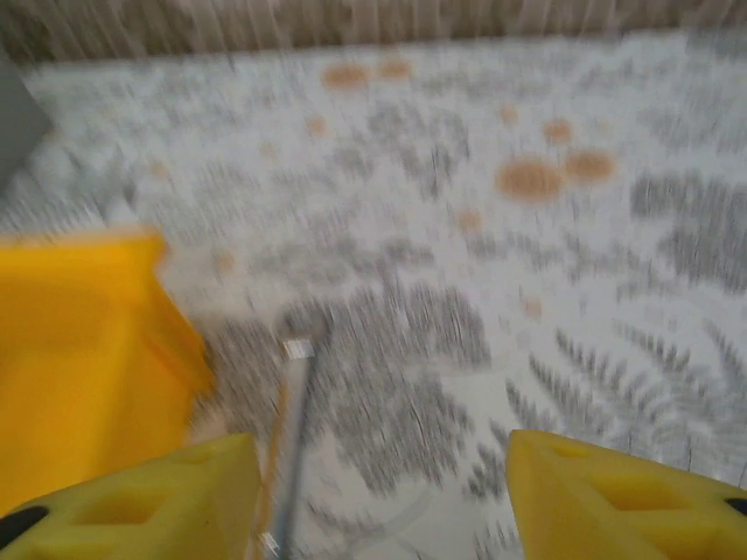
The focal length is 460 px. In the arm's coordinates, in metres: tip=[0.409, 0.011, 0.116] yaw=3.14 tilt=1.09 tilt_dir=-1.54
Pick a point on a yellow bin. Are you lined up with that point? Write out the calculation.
Yellow bin: pixel (105, 370)
Spot straight below the gripper: (400, 533)
Error right in the image ≈ -0.088 m
Error up in the image ≈ 0.036 m
Image right, in the arm's axes = (cos(yaw), sin(yaw)) = (cos(3.14), sin(3.14)) = (-1.000, 0.002)
Image up, in the arm's axes = (-sin(yaw), cos(yaw)) = (-0.002, -1.000)
Move = error right × image right + error up × image up = -0.088 × (-1.000, 0.002) + 0.036 × (-0.002, -1.000) = (0.088, -0.036) m
Target = tip + move = (0.409, 0.011) + (0.088, -0.036) = (0.497, -0.025) m
Distance to move = √(0.088² + (-0.036)²) = 0.095 m
Lined up (within 0.02 m)? 0.095 ≥ 0.02, so no
